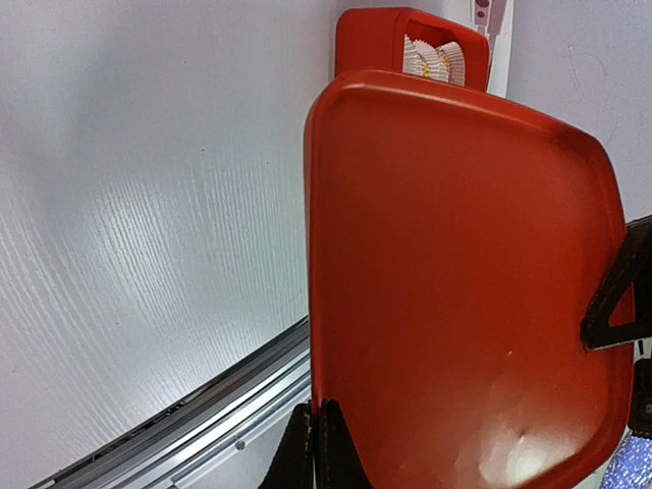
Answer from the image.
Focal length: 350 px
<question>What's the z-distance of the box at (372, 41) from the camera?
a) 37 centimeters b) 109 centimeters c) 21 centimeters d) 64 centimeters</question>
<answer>c)</answer>
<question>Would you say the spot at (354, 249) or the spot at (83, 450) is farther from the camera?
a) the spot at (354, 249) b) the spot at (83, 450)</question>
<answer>b)</answer>
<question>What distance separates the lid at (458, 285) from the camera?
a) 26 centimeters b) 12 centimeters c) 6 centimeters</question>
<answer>b)</answer>
